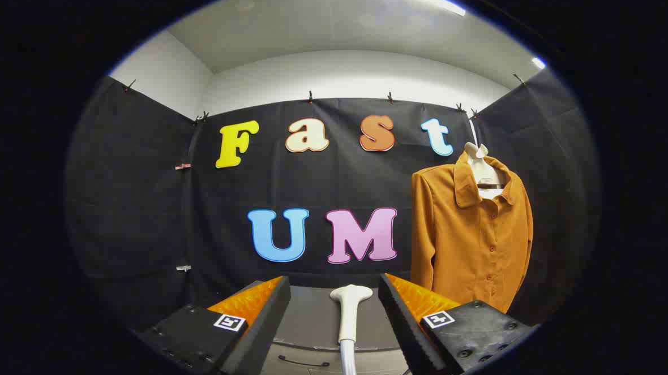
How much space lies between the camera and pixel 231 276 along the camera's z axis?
2.850 feet

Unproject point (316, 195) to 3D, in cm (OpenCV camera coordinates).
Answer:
(-8.8, 4.9, 94.1)

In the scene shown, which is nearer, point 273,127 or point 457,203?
point 457,203

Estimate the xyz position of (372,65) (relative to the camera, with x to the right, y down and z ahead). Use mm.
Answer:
(293, -1102, 1118)

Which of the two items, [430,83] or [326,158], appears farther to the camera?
[430,83]

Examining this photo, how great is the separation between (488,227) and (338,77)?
1.311m

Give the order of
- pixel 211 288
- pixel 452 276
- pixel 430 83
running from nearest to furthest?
pixel 452 276 → pixel 211 288 → pixel 430 83

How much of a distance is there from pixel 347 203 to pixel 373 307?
612mm

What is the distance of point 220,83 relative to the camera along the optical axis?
1.132 metres

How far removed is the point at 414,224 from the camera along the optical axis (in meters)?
0.405

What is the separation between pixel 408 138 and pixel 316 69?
0.893 meters

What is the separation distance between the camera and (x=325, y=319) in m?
0.349

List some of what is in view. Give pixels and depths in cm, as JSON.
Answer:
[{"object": "table", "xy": [307, 322], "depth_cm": 33.5}]

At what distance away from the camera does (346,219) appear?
2.992 ft

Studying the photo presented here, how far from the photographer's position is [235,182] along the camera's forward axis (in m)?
0.950

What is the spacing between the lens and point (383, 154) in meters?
0.979

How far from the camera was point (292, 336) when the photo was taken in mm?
271
